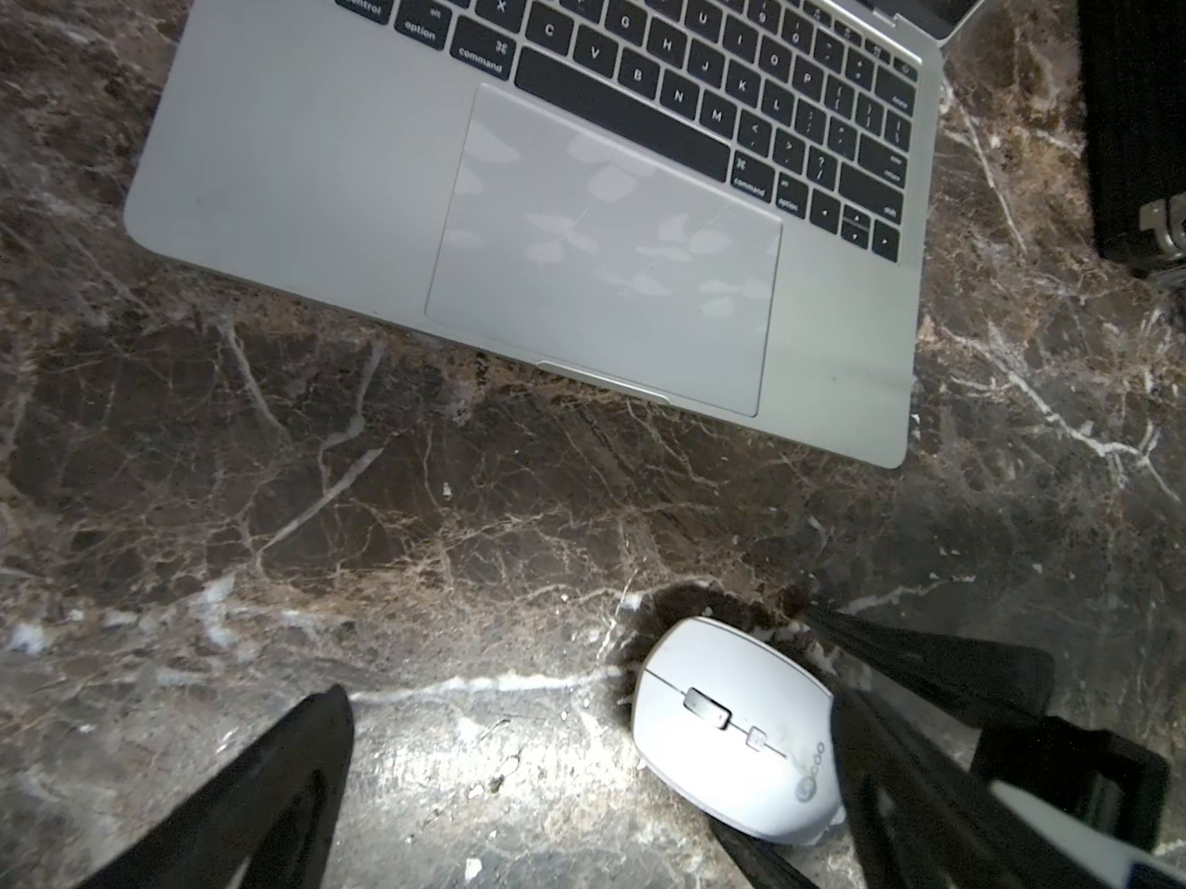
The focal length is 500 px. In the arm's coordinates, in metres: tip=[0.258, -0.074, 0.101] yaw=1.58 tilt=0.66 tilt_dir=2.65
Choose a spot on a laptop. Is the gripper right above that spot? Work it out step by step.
Laptop: pixel (618, 192)
Going straight down, the gripper lands at: (503, 609)
Gap right in the picture ≈ 0.040 m
Gap up in the picture ≈ 0.147 m
Picture right, in the arm's axes = (cos(yaw), sin(yaw)) = (cos(1.58), sin(1.58)) = (-0.009, 1.000)
Picture up, in the arm's axes = (-sin(yaw), cos(yaw)) = (-1.000, -0.009)
Move = gap right × picture right + gap up × picture up = 0.040 × (-0.009, 1.000) + 0.147 × (-1.000, -0.009) = (-0.147, 0.039) m
New position = tip + move = (0.258, -0.074) + (-0.147, 0.039) = (0.111, -0.035) m
Length of the move = √((-0.147)² + 0.039²) = 0.152 m
Lined up (within 0.02 m)? 0.152 ≥ 0.02, so no
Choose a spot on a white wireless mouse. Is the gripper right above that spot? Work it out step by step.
White wireless mouse: pixel (731, 708)
Going straight down, the gripper lands at: (503, 609)
Gap right in the picture ≈ 0.077 m
Gap up in the picture ≈ -0.034 m
Picture right, in the arm's axes = (cos(yaw), sin(yaw)) = (cos(1.58), sin(1.58)) = (-0.009, 1.000)
Picture up, in the arm's axes = (-sin(yaw), cos(yaw)) = (-1.000, -0.009)
Move = gap right × picture right + gap up × picture up = 0.077 × (-0.009, 1.000) + (-0.034) × (-1.000, -0.009) = (0.033, 0.077) m
New position = tip + move = (0.258, -0.074) + (0.033, 0.077) = (0.291, 0.003) m
Length of the move = √(0.033² + 0.077²) = 0.084 m
Lined up (within 0.02 m)? 0.084 ≥ 0.02, so no
